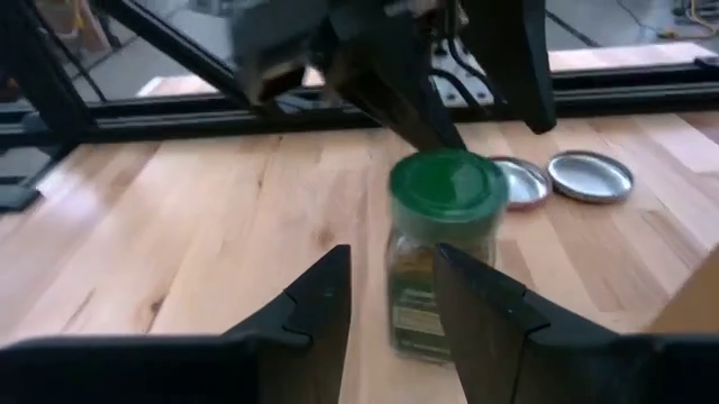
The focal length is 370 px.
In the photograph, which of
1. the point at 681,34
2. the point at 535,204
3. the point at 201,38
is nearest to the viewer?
the point at 535,204

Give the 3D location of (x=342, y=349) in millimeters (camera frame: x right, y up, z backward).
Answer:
(-3, -34, -83)

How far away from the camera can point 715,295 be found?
0.13m

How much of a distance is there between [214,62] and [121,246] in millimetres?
184

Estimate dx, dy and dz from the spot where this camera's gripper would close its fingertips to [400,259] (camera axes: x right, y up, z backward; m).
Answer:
(0.007, -0.005, -0.041)

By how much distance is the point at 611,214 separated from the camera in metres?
0.26

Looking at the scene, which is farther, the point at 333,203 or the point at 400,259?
the point at 333,203

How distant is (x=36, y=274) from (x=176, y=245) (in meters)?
0.10

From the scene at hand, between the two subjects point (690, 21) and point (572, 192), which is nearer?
point (572, 192)

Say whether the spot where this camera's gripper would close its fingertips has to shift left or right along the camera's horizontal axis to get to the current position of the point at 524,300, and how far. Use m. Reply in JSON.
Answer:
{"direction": "right", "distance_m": 0.021}

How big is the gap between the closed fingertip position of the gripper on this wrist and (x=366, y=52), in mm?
80

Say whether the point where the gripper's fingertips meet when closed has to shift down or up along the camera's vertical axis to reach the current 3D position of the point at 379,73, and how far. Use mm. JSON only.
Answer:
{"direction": "up", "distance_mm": 69}

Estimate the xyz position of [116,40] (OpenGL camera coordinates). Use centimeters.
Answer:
(-196.3, 131.3, -296.6)

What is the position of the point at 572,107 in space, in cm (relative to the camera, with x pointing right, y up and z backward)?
(21.6, 9.4, -36.4)

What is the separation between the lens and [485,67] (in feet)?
0.64

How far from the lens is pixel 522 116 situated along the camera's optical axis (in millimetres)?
188

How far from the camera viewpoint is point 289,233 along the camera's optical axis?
27.2cm

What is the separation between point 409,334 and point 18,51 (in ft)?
1.39

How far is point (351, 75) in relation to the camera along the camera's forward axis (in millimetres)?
152

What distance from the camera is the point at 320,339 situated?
60 mm

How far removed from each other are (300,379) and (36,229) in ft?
1.16

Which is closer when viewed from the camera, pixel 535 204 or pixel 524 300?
pixel 524 300

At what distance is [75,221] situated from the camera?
300mm

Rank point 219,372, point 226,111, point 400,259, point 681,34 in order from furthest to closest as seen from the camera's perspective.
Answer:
point 681,34 > point 226,111 > point 400,259 > point 219,372

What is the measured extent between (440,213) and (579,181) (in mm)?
213

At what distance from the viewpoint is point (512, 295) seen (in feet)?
0.23

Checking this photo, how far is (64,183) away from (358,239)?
0.959ft
